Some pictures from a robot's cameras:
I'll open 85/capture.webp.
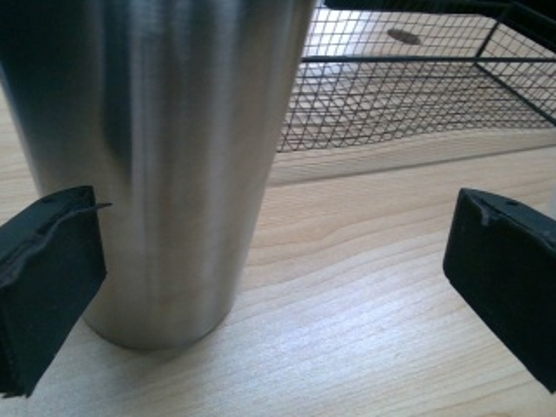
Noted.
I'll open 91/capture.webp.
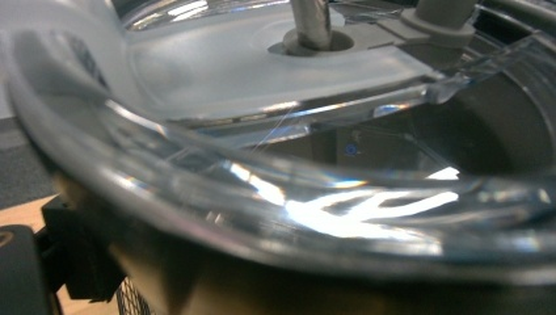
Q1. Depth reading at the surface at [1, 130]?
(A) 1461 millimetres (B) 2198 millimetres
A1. (A) 1461 millimetres

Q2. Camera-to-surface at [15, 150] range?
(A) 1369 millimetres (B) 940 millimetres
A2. (A) 1369 millimetres

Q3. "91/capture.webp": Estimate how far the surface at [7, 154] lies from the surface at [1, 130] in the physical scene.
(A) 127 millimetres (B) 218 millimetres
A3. (B) 218 millimetres

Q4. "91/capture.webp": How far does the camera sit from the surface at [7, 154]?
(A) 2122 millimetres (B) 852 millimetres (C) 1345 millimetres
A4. (C) 1345 millimetres

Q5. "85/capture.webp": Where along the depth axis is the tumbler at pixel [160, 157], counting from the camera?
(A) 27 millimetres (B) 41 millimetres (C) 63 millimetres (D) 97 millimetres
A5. (D) 97 millimetres

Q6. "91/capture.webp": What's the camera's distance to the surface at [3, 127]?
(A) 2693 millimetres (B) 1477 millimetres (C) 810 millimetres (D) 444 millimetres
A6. (B) 1477 millimetres

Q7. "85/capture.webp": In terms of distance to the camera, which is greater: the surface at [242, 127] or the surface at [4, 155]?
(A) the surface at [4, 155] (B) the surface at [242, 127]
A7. (A) the surface at [4, 155]

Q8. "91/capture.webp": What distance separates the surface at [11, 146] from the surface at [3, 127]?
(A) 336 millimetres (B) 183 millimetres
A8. (B) 183 millimetres

